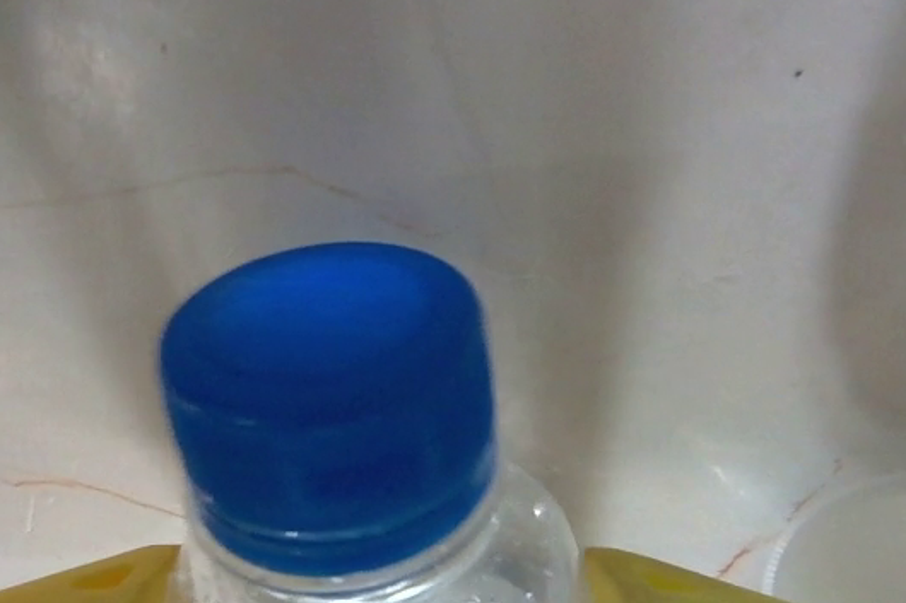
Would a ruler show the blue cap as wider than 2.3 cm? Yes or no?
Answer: yes
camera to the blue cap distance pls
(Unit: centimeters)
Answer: approx. 8.0 cm
